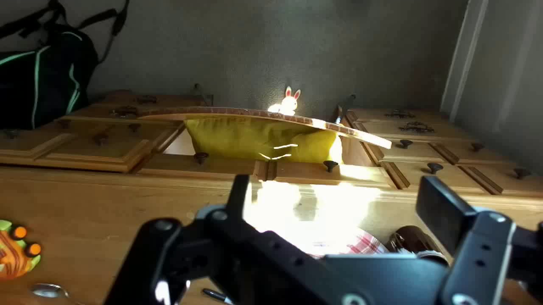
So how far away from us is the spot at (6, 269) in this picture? I'd estimate 61.4 centimetres.
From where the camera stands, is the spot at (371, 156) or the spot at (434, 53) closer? It's the spot at (371, 156).
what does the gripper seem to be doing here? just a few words reaching over items on a desk
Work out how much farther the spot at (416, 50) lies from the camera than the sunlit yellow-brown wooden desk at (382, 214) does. Roughly 47.8 centimetres farther from the camera.
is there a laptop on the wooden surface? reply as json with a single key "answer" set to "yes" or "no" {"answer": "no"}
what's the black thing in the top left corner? a bag with straps
